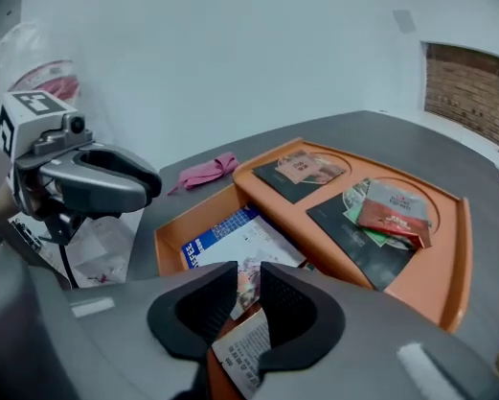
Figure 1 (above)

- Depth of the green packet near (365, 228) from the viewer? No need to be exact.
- 89 millimetres
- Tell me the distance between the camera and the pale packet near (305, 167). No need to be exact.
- 156 millimetres
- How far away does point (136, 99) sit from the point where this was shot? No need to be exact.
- 347 millimetres
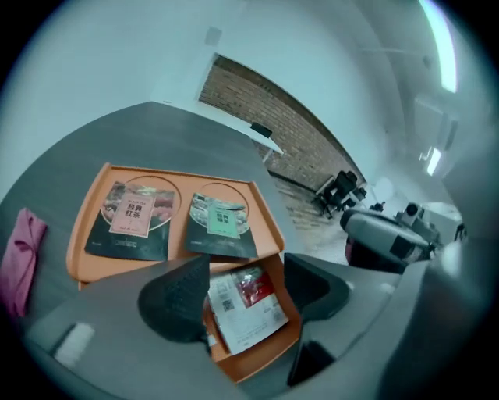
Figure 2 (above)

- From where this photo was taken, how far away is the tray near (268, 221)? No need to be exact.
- 178 millimetres
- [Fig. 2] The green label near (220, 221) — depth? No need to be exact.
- 136 millimetres
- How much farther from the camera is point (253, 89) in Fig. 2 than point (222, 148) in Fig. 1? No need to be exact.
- 661 millimetres
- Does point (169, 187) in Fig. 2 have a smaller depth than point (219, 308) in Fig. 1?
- no
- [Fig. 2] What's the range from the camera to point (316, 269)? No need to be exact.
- 54 millimetres
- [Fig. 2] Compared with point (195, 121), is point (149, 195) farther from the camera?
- no
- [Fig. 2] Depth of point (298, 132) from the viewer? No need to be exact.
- 1665 millimetres
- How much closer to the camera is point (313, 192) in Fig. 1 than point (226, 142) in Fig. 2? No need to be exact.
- 389 millimetres
